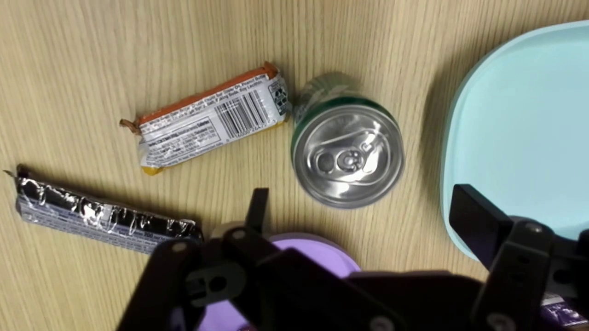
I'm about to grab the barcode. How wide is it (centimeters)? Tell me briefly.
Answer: I'd estimate 3.1 cm.
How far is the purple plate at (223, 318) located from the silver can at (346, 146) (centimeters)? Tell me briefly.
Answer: They're about 25.3 cm apart.
